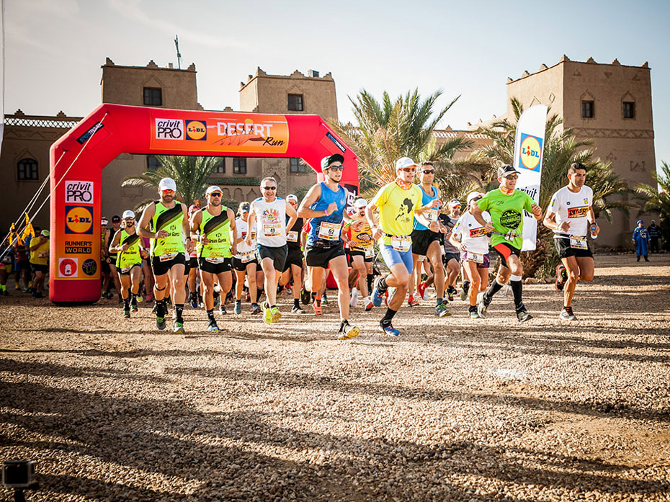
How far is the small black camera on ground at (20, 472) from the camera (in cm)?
227.1
